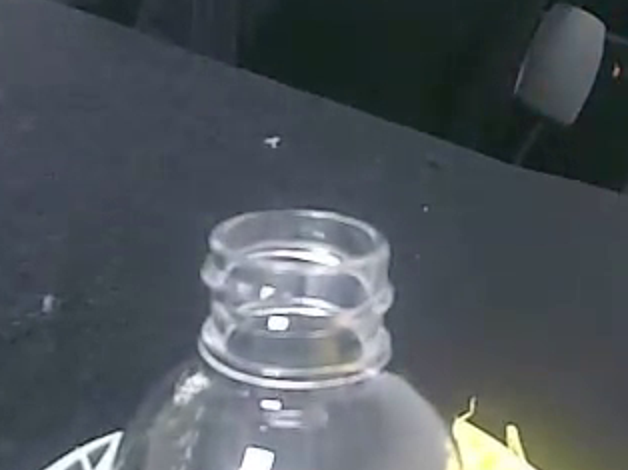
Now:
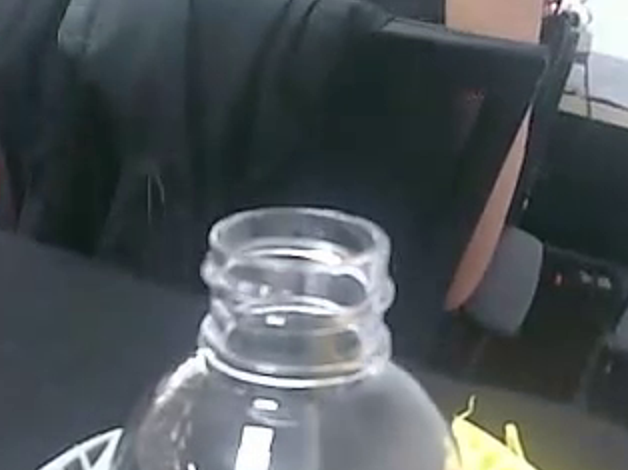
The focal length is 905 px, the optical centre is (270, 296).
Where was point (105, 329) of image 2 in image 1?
[137, 99]
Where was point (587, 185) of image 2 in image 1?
out of view
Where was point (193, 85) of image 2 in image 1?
out of view
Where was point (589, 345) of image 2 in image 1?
out of view
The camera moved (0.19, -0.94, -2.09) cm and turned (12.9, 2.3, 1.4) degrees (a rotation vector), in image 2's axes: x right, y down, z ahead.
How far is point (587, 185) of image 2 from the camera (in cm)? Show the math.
Match in image 1: out of view, so can't triangulate
Depth ≈ 172.0 cm
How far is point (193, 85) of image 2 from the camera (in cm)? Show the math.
Match in image 1: out of view, so can't triangulate
Depth ≈ 57.6 cm
